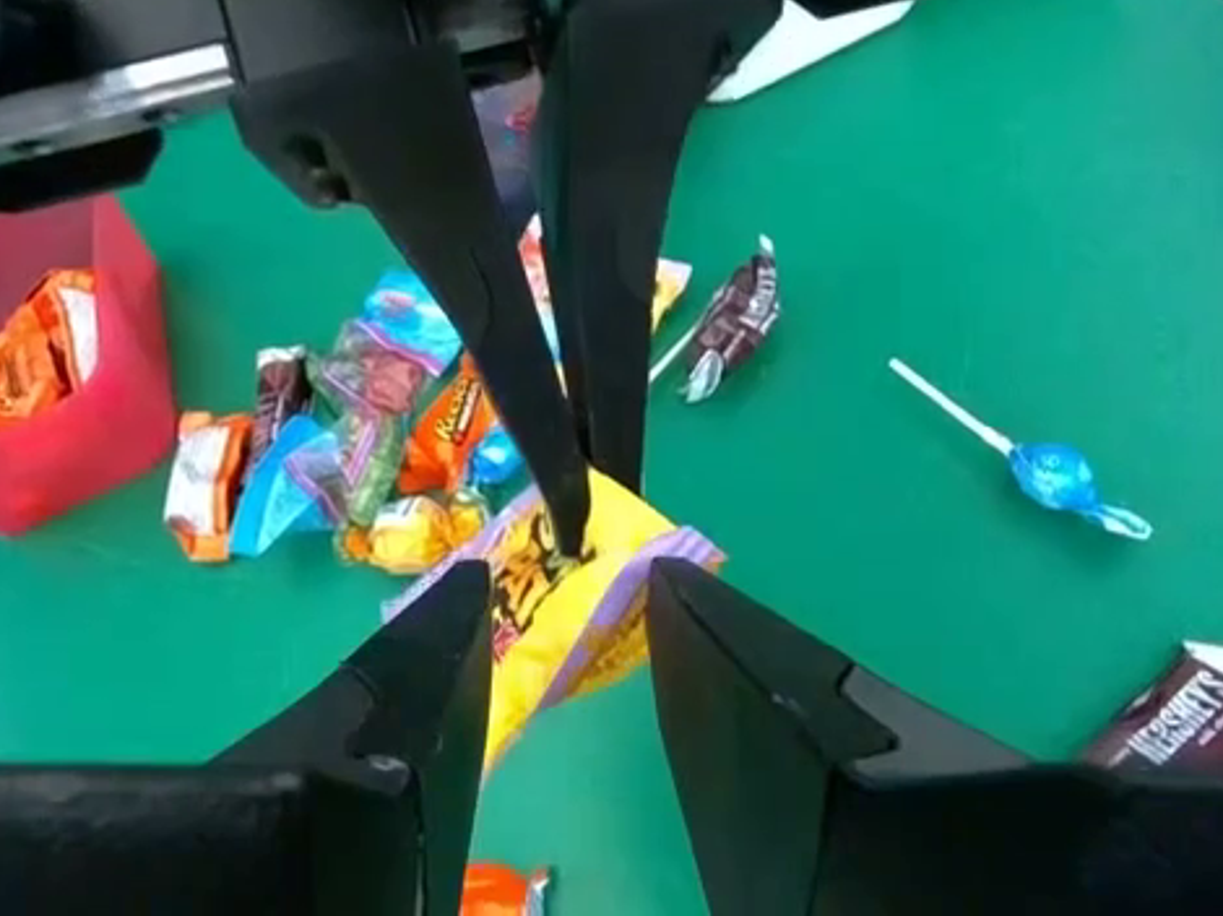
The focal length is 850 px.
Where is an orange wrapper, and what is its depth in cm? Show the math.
Location: (209, 464)
Endpoints: (191, 557), (217, 416)
Size in pixels = sqrt((217 - 191)^2 + (557 - 416)^2) = 143 px
True size ≈ 6.8 cm
Distance = focal length * true size / size in pixels = 850 * 6.8 / 143 = 40.4 cm
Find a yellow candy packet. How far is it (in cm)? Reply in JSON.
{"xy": [568, 605], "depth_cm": 12.0}
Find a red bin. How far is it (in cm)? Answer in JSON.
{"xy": [1, 477], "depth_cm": 39.1}
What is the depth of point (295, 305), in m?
0.452
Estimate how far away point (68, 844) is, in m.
0.036
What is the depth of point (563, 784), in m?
0.277
